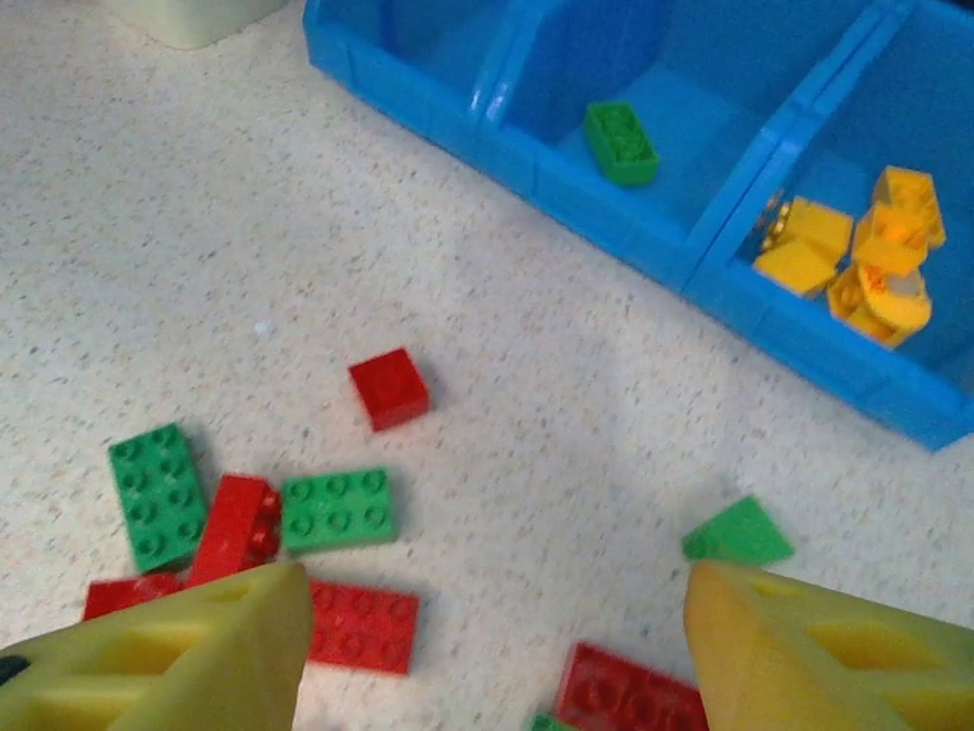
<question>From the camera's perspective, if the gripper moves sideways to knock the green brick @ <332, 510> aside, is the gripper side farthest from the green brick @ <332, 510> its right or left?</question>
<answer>right</answer>
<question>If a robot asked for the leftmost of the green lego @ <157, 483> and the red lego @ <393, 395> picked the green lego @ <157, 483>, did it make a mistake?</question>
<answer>no</answer>
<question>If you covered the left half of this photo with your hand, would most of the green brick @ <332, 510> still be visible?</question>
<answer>no</answer>
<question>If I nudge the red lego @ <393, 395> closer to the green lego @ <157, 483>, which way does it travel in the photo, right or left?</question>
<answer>left</answer>
